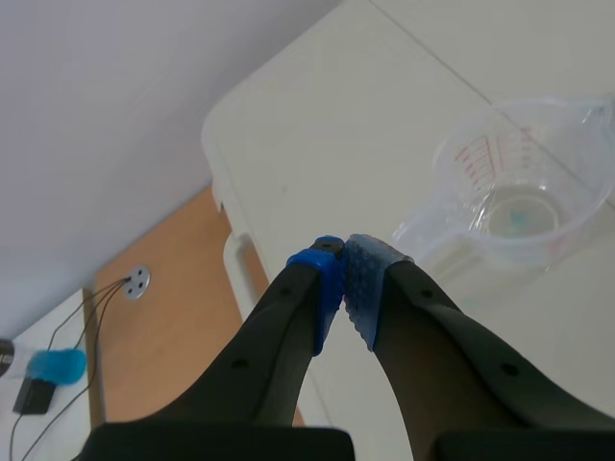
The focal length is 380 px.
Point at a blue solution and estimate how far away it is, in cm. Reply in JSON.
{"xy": [59, 367], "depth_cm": 71.5}
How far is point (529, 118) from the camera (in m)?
0.310
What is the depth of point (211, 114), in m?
0.509
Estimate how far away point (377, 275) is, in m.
0.100
